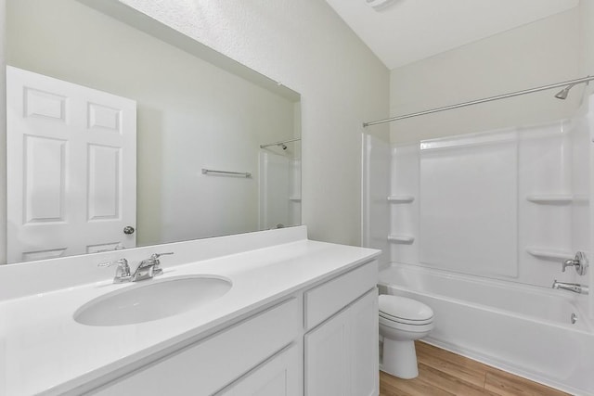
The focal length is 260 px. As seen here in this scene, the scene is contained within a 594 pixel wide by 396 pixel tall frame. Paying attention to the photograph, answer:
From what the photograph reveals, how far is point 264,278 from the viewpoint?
2.95 feet

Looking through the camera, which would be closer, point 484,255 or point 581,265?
point 581,265

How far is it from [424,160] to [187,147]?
2302mm

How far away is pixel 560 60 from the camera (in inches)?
80.4

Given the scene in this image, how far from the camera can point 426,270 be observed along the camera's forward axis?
258cm

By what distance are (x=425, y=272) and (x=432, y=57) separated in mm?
2152

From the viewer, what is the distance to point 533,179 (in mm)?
2115

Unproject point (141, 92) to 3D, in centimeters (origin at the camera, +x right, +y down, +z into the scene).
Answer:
(-59, -40, 99)

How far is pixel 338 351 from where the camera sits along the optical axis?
1070 mm

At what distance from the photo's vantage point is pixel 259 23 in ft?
4.57

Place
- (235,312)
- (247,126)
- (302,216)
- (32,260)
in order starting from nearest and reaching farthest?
(235,312) → (32,260) → (247,126) → (302,216)

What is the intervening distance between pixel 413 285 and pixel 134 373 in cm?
260

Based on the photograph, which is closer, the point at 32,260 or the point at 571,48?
the point at 32,260

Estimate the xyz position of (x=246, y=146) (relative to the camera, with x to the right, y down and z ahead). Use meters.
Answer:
(-0.27, -0.27, 1.40)

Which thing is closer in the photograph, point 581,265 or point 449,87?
point 581,265

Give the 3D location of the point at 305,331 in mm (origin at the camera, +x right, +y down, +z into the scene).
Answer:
(31, 469, 912)

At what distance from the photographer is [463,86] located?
8.04 ft

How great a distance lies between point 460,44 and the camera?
2.42 metres

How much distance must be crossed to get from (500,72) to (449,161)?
85 centimetres

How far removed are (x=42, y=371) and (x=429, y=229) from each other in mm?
2789

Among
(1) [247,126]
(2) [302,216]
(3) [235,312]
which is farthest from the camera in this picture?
(2) [302,216]

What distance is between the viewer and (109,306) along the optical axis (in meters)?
0.77

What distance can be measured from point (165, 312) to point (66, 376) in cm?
51
